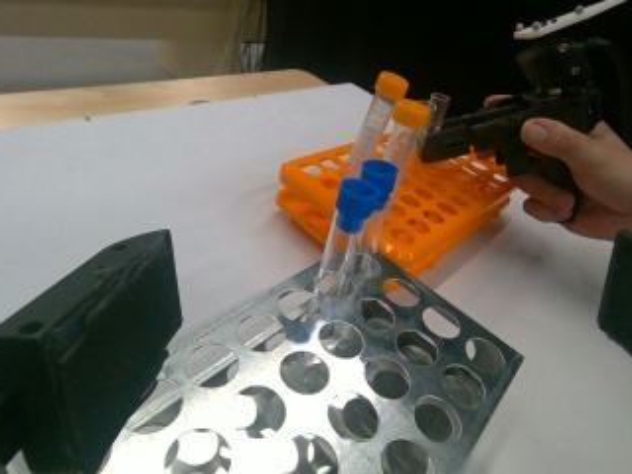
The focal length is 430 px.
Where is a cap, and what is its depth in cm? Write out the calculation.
Pixel: (356, 192)
Edges: (349, 231), (361, 181)
Apparent size = √((361 − 349)² + (231 − 181)²) = 51 px
True size ≈ 2.1 cm
Depth = focal length × true size / apparent size = 430 × 2.1 / 51 = 17.7 cm
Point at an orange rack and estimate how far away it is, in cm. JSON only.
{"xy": [453, 192], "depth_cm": 36.3}
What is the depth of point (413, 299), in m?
0.217
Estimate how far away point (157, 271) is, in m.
0.078
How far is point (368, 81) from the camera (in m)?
1.391
